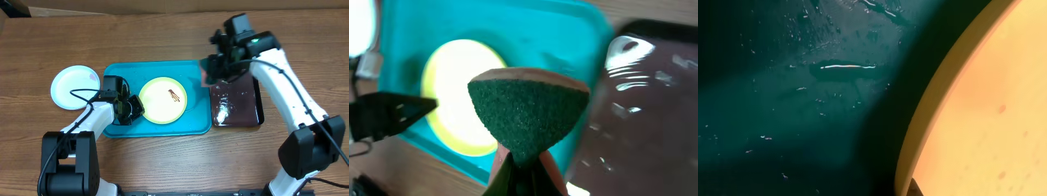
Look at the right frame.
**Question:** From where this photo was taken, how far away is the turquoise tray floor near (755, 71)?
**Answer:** Roughly 6.8 cm

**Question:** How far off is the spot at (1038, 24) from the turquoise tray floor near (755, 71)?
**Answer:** Roughly 9.6 cm

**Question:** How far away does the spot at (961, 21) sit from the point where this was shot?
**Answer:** Roughly 8.3 cm

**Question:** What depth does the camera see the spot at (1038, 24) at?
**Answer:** Roughly 9.3 cm

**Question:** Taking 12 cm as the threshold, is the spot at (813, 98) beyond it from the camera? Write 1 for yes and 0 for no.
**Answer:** 0

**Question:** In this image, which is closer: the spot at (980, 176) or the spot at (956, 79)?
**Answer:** The spot at (956, 79)

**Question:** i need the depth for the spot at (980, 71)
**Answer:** Roughly 9.0 cm

